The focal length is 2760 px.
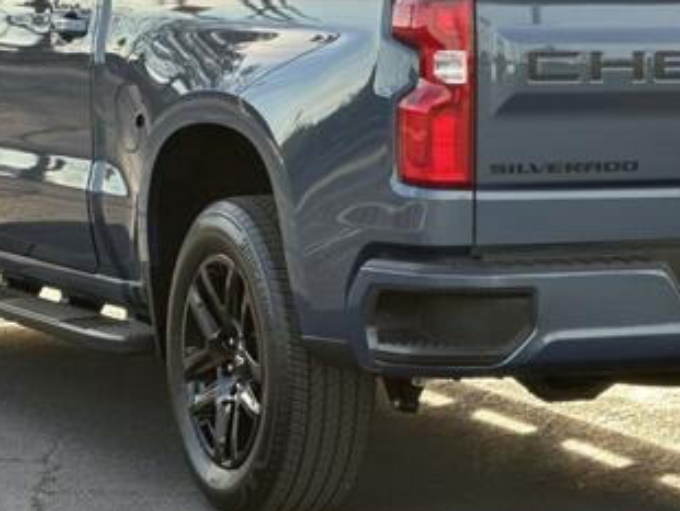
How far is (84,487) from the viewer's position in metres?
7.87

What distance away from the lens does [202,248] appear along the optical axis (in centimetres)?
747

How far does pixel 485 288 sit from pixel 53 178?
7.83 ft

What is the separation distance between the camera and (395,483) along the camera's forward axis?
26.0ft

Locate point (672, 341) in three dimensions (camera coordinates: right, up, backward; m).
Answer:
(0.80, -0.21, -6.61)

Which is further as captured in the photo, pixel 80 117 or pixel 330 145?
pixel 80 117

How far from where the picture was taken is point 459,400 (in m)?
9.23

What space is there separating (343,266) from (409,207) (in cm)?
32

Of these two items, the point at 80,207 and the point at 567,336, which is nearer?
the point at 567,336

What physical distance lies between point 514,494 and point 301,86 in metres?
1.50

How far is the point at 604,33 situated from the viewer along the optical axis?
21.3ft

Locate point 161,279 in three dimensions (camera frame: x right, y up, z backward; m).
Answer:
(-0.51, -0.07, -7.90)

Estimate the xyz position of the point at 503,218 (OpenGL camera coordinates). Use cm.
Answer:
(39, 9, -649)

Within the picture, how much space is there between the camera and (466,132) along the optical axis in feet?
21.2

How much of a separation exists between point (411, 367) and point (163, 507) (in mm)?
1294

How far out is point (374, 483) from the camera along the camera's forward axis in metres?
7.93

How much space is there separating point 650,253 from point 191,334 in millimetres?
1553

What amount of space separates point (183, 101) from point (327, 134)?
79 centimetres

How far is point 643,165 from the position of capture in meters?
6.58

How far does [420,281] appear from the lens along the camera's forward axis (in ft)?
21.3
